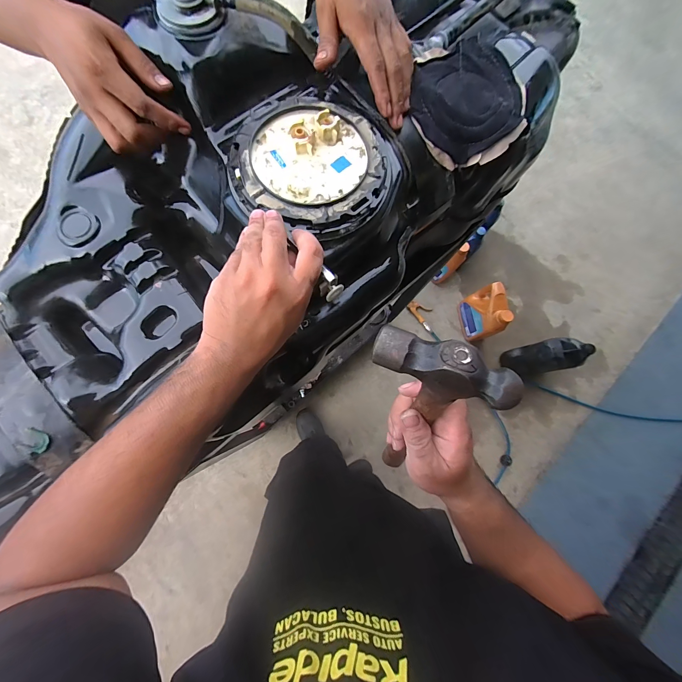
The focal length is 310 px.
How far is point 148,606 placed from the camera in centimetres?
119.1

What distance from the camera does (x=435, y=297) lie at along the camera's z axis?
1.603 m

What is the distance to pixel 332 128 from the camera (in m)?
0.343

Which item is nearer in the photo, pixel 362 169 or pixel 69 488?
pixel 69 488

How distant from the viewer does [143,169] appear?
0.399 m

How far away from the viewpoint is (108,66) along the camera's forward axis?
31.2 cm

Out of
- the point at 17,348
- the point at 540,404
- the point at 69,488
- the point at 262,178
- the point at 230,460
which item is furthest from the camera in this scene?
the point at 540,404

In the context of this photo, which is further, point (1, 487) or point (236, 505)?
point (236, 505)

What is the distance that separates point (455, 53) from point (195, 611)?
1.959m

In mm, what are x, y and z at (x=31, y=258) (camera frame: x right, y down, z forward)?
(-384, -102, 385)

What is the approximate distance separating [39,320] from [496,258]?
177.2 cm

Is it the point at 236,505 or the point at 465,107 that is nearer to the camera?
the point at 465,107

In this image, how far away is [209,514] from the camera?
1.336 metres

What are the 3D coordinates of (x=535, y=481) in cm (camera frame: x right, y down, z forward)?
(96.2, 69.4, 153.3)

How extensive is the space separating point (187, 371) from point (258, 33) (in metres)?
0.397

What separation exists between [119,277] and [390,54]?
0.419 m

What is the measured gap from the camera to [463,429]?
0.884 feet

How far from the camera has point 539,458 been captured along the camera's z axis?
1.549 m

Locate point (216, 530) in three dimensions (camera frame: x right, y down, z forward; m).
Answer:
(-0.544, 0.832, 1.359)

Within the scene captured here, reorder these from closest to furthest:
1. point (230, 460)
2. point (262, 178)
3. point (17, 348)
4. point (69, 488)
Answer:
point (69, 488) < point (262, 178) < point (17, 348) < point (230, 460)

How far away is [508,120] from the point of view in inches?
15.64

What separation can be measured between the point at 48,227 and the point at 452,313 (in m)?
1.556

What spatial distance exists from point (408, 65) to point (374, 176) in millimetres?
154
